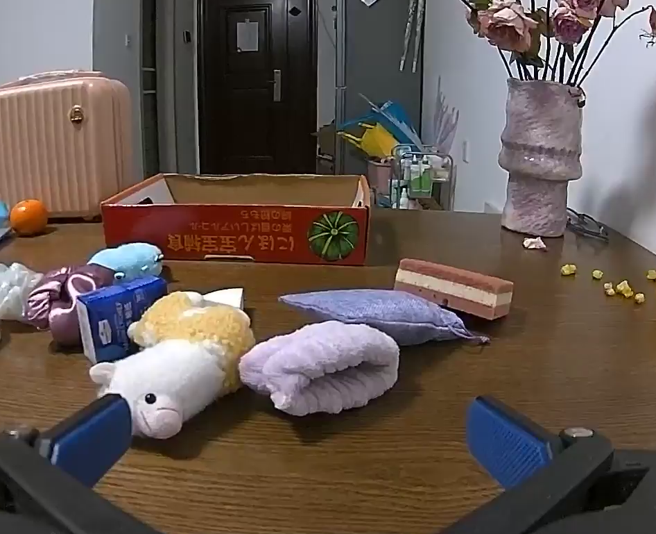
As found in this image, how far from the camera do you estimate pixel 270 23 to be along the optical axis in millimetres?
4633

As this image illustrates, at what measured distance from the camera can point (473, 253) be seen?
67.1 cm

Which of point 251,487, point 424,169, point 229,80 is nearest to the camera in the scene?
point 251,487

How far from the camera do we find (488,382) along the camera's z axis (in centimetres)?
37.1

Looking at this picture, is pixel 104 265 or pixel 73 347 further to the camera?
pixel 104 265

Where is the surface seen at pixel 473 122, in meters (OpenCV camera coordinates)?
(0.588, -0.580, 1.971)

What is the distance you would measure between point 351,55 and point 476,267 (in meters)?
2.81

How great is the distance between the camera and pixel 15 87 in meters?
0.73

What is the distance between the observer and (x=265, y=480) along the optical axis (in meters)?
0.27

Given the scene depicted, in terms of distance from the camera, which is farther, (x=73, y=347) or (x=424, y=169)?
(x=424, y=169)

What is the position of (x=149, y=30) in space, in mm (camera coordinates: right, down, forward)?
(-1463, -1982, 3805)

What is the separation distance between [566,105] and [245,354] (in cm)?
61.9

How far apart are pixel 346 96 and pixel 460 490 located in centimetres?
316.4

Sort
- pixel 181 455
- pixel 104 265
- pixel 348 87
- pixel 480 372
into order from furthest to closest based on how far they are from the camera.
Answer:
pixel 348 87, pixel 104 265, pixel 480 372, pixel 181 455

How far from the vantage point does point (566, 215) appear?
77.2 cm

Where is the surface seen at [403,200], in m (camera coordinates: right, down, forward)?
(0.349, -0.308, 2.370)

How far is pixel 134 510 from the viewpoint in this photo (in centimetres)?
23.7

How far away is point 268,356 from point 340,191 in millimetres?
522

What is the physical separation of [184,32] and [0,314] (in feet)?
15.26

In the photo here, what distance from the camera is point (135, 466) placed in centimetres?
27.0

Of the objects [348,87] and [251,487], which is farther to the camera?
[348,87]

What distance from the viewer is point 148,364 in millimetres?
296

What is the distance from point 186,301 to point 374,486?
7.55 inches
